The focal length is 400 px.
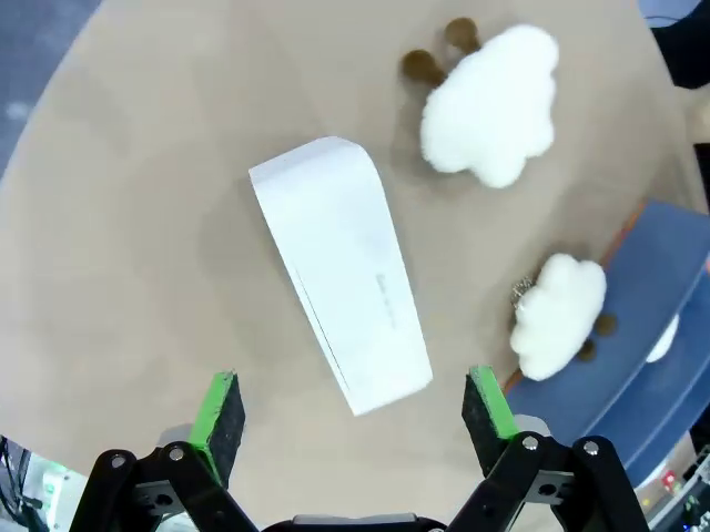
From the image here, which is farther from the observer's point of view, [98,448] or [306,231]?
[98,448]

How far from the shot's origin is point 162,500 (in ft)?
0.284

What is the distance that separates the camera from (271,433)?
0.284 m

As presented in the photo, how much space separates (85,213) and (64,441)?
0.613 ft

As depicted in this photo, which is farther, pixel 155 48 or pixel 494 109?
pixel 494 109

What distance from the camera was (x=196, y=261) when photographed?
0.708 feet

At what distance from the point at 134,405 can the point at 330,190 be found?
0.210 m

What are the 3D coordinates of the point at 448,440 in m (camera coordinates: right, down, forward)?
(0.090, 0.160, 0.353)

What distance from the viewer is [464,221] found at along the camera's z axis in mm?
256

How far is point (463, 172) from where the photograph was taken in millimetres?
241

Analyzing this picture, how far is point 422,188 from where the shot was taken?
0.238m

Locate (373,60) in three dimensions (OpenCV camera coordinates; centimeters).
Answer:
(1.0, -11.5, 19.7)

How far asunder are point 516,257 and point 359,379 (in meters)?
0.163

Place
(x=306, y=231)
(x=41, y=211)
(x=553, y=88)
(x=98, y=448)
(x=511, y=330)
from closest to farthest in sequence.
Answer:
(x=306, y=231), (x=41, y=211), (x=553, y=88), (x=98, y=448), (x=511, y=330)

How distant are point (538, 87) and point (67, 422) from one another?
38.1 cm

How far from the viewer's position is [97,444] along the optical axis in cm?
24.3

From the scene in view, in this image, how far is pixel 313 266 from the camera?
0.514 ft

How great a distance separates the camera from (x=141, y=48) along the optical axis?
16.0cm

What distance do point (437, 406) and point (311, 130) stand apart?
0.244 metres

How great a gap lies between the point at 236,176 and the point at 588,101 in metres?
0.254

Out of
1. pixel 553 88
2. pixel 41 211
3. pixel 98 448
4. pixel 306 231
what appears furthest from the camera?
pixel 98 448

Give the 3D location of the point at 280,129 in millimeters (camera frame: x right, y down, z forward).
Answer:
(-39, -75, 200)

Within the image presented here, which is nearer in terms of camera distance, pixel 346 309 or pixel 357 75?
pixel 346 309
